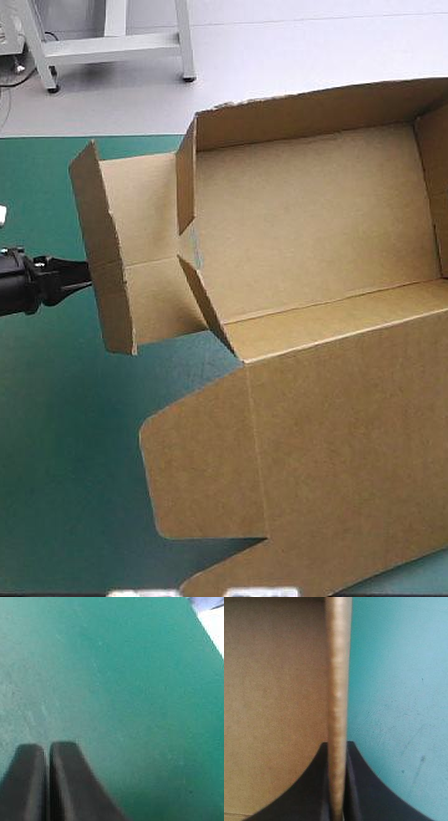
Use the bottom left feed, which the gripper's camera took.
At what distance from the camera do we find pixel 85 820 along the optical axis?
86mm

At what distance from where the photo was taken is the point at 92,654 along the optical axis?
562mm

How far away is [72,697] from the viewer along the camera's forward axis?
1.636 ft

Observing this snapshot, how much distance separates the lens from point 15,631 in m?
0.468

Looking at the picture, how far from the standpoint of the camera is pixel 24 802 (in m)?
0.091

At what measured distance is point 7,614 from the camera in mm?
468

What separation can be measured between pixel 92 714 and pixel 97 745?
0.103 ft

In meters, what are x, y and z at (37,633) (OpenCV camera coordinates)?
(-0.070, -0.071, 0.495)

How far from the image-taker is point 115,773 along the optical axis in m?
0.499

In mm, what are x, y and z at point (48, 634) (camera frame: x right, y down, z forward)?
(-61, -72, 511)

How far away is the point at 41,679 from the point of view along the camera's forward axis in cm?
47.0

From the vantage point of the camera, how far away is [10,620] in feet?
1.541

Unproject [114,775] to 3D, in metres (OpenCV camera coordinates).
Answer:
(0.002, 0.059, 0.497)
